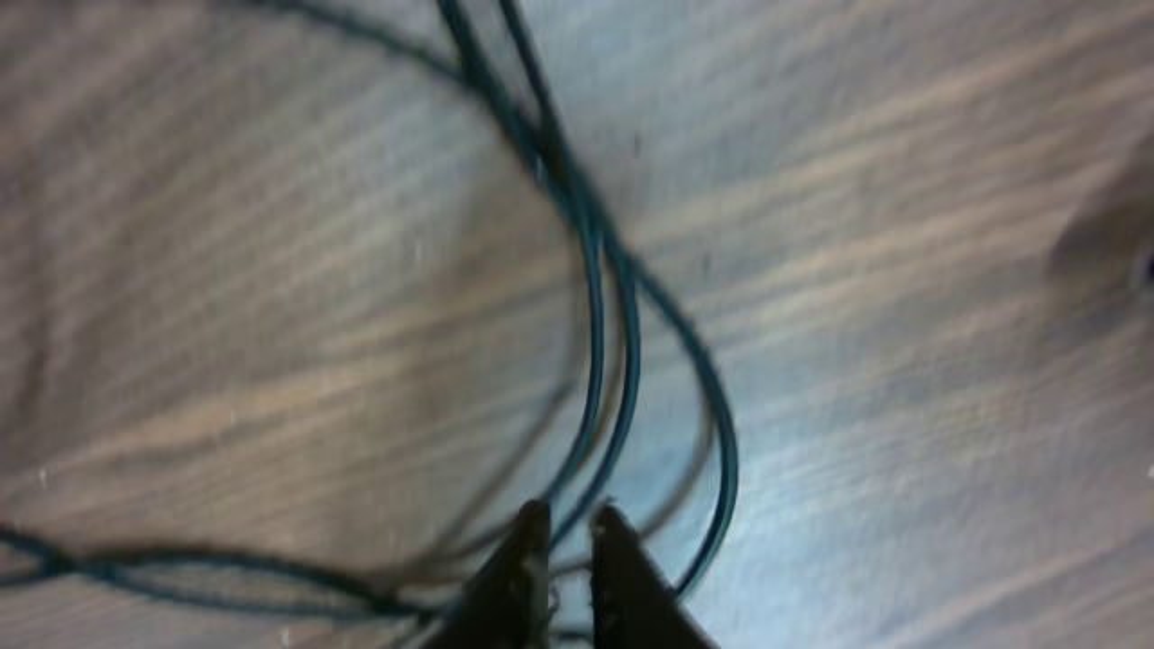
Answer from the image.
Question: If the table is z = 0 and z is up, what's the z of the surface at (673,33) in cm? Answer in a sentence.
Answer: Its height is 0.0 centimeters.

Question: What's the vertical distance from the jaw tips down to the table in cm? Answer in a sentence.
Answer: I'd estimate 7.8 centimeters.

